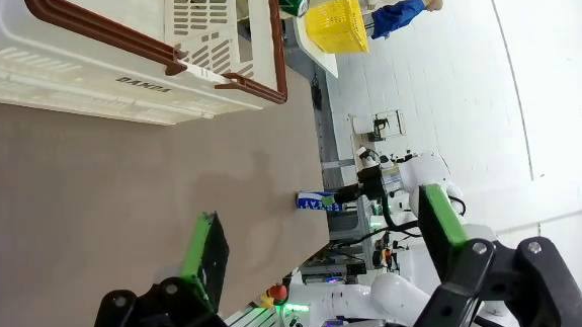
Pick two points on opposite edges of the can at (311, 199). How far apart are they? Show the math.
Physical span ~ 10.3 cm
Endpoints: (296, 199), (334, 201)
Span in pixels = sqrt((334 - 296)**2 + (201 - 199)**2) = 38 px
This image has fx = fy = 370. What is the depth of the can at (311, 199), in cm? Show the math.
Distance = focal length * physical span / span in pixels = 370 * 10.3 / 38 = 100.3 cm
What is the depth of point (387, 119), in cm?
297.9
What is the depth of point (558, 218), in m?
3.54
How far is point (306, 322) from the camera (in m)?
1.02
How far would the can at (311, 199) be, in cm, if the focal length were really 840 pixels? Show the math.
Distance = focal length * physical span / span in pixels = 840 * 10.3 / 38 = 227.7 cm
